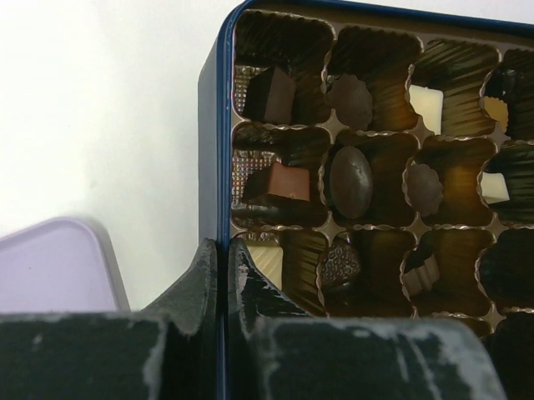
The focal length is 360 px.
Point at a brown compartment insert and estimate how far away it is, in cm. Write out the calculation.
Pixel: (522, 262)
Edge pixels: (523, 228), (523, 307)
Size in pixels = 307 - 228 = 79 px
True size ≈ 3.9 cm
Depth = focal length × true size / size in pixels = 360 × 3.9 / 79 = 17.8 cm
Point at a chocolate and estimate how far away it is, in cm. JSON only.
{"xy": [272, 85], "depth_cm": 16.5}
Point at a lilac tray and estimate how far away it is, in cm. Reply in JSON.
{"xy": [36, 272], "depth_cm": 28.3}
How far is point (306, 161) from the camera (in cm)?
16.7
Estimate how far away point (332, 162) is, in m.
0.169
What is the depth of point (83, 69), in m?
0.346
